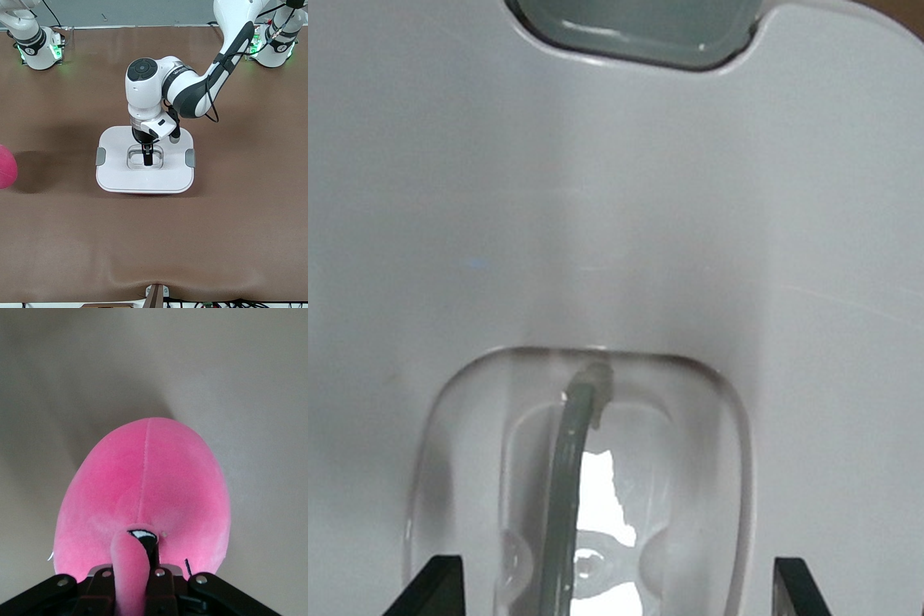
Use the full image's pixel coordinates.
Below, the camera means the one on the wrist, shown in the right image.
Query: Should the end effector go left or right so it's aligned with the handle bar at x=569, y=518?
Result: left
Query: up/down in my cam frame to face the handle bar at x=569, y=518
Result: up
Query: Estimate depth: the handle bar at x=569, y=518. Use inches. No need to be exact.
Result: 8
